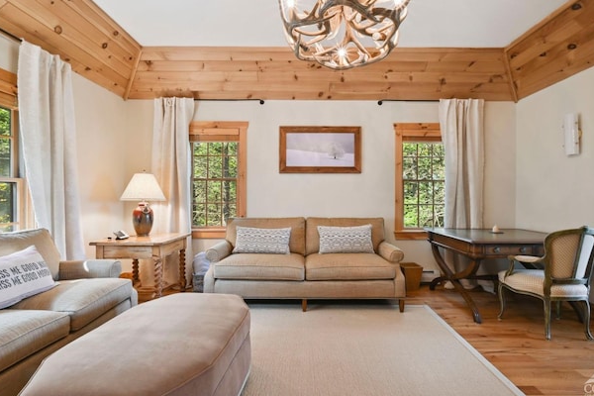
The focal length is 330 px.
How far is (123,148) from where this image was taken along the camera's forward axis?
4311 mm

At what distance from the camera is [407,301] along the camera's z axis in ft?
12.0

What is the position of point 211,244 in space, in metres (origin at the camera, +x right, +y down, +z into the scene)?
(-1.13, 0.61, 4.36)

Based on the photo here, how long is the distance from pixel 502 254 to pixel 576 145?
4.71ft

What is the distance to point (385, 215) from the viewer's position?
14.1 ft

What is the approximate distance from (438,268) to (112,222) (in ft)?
13.7

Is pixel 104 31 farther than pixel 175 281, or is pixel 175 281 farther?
pixel 175 281

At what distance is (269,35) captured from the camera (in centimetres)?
356

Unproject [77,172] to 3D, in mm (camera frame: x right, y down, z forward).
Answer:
(-2227, -257, 3381)

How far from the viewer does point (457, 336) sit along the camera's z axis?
2.71m

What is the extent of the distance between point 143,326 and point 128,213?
122 inches

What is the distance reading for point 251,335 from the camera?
2.75 m

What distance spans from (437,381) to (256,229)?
2.39m

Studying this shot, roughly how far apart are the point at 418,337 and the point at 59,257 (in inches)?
117

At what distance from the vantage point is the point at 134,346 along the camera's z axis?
143 centimetres

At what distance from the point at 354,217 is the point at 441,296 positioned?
54.2 inches

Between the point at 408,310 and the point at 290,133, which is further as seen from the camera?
the point at 290,133

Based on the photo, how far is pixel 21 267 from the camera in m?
2.12

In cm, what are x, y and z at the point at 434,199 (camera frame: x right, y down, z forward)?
(188, 2, 445)

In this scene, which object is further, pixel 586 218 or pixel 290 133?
pixel 290 133

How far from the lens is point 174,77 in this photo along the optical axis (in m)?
4.09
